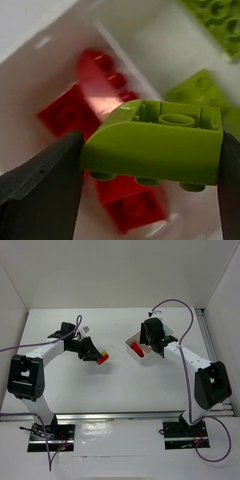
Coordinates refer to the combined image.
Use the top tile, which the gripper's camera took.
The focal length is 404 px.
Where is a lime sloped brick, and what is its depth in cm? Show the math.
Position in the image: (154, 142)
Endpoints: (91, 135), (220, 150)
Span in the image = √((220 - 91)² + (150 - 135)²) = 130 px
Physical span ≈ 4.3 cm
Distance from the camera = focal length · physical span / span in the image = 404 · 4.3 / 130 = 13.4 cm
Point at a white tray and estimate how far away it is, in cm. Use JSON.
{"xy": [161, 43], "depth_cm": 28.8}
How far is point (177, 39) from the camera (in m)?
0.287
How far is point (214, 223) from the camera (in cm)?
20.4
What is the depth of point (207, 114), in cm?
15.8
